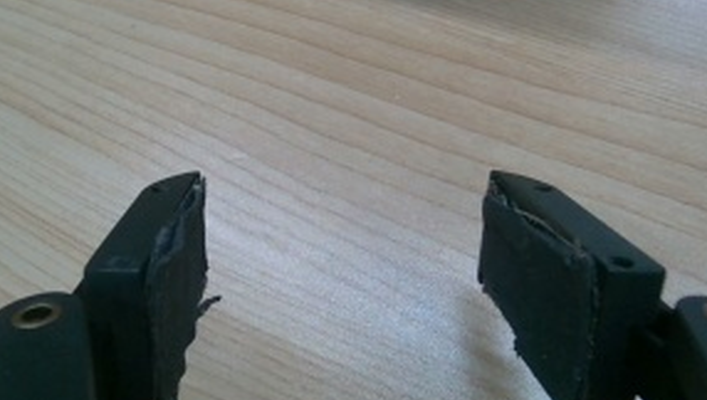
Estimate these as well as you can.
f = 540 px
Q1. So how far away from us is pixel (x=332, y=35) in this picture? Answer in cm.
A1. 17.5 cm from the camera.

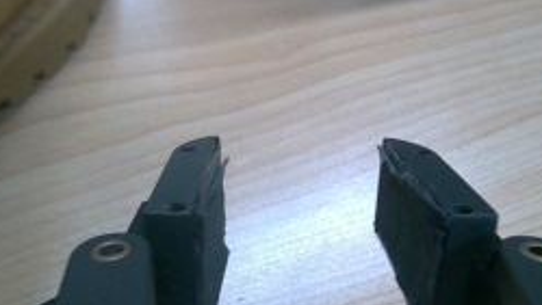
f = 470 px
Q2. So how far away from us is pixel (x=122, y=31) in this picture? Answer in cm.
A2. 20.7 cm from the camera.

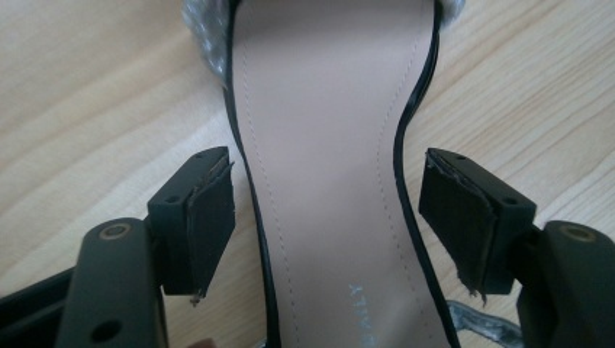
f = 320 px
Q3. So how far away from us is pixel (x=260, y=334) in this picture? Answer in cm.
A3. 12.5 cm from the camera.

